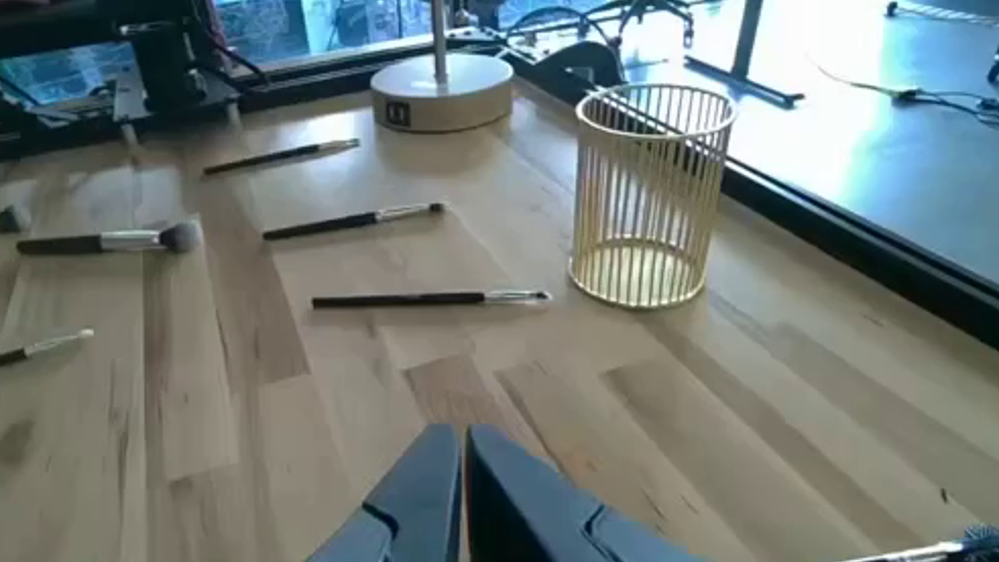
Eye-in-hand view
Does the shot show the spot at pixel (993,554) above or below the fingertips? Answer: below
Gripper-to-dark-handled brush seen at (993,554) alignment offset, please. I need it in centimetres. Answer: right: 19.6 and down: 9.6
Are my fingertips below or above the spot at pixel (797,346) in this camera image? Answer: below
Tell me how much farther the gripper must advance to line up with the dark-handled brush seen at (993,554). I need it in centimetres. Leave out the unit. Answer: 9.3
